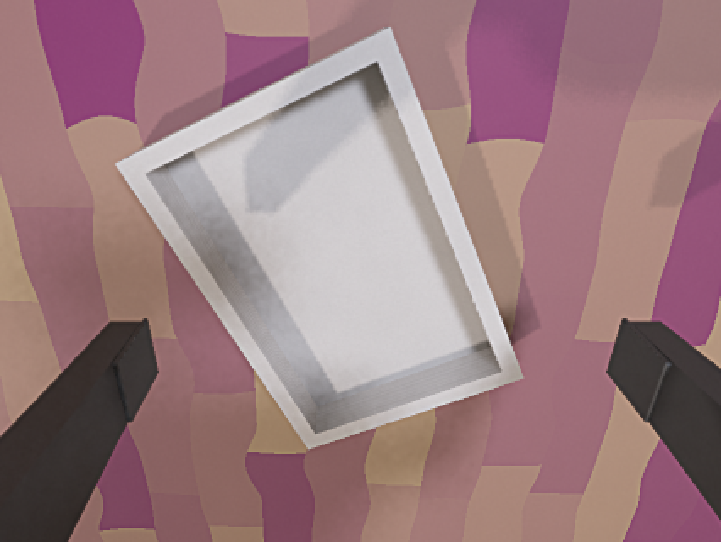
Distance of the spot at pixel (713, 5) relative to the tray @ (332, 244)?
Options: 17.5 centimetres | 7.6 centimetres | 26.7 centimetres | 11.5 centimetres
11.5 centimetres
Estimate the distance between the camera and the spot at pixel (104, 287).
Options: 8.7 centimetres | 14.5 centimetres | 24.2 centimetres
14.5 centimetres
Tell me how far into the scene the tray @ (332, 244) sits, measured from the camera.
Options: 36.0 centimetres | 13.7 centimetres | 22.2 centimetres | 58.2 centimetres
13.7 centimetres
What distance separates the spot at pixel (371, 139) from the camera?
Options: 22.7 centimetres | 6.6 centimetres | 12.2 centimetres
12.2 centimetres
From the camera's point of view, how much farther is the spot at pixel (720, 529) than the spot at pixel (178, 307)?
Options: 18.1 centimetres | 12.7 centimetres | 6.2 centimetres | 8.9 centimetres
6.2 centimetres
